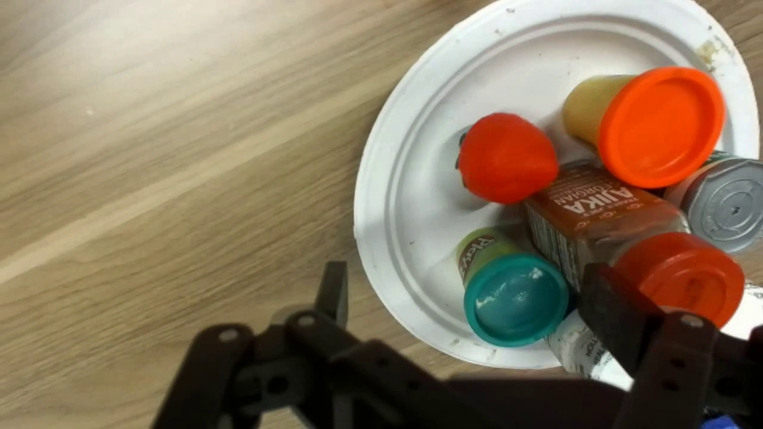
What distance is there between the teal-lidded tub at pixel [515, 301] and the red strawberry at pixel [506, 158]?
7.1 centimeters.

I'm wondering whether the red strawberry is less wide than 7.5 centimeters. (yes/no)
Yes.

distance from camera to the orange-lidded tub at pixel [655, 125]?
18.7 centimeters.

